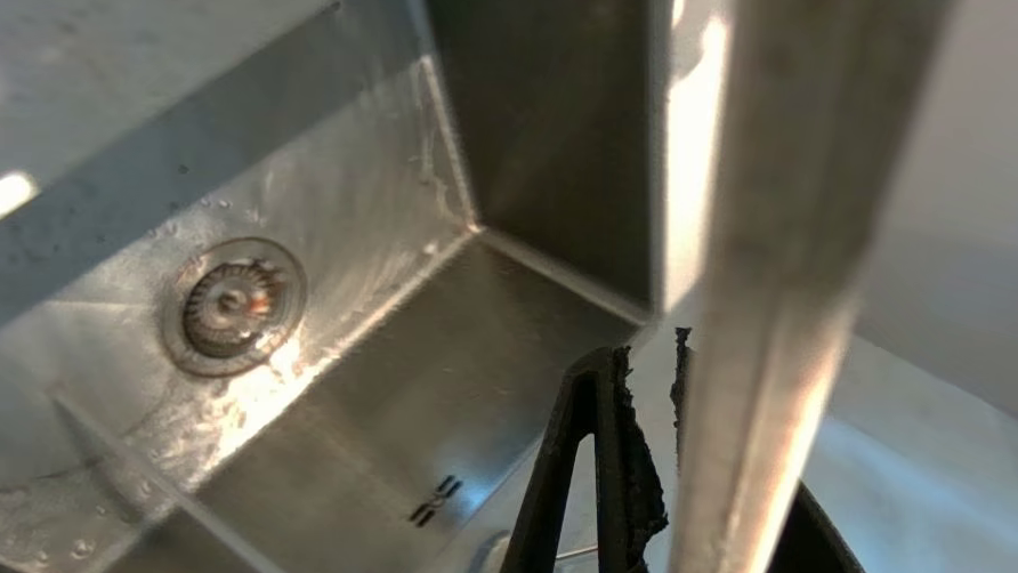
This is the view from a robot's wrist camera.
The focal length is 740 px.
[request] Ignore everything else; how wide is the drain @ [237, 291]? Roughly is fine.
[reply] Best guess: 0.11 metres.
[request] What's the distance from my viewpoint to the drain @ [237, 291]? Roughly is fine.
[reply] 0.55 metres from the camera.
